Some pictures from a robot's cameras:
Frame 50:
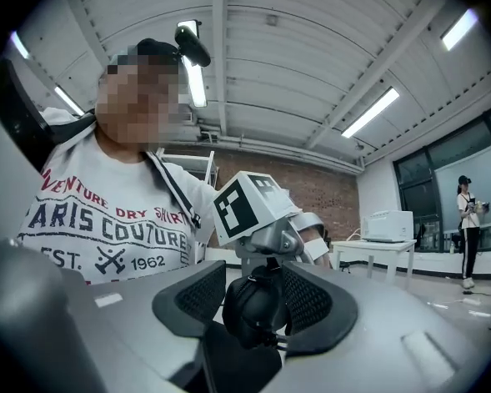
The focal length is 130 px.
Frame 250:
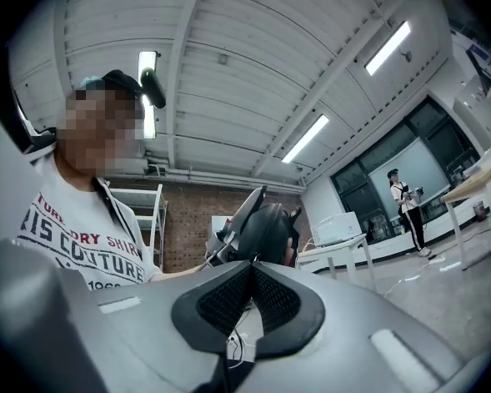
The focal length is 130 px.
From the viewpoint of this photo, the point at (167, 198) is 2.44 meters away.
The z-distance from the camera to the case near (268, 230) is 0.14 meters.
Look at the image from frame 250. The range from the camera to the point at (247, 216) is 0.19 meters.
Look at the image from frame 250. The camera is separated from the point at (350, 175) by 2.72 meters.
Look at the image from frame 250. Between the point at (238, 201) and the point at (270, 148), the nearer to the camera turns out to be the point at (270, 148).
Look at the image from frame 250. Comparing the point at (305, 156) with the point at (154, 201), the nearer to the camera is the point at (154, 201).
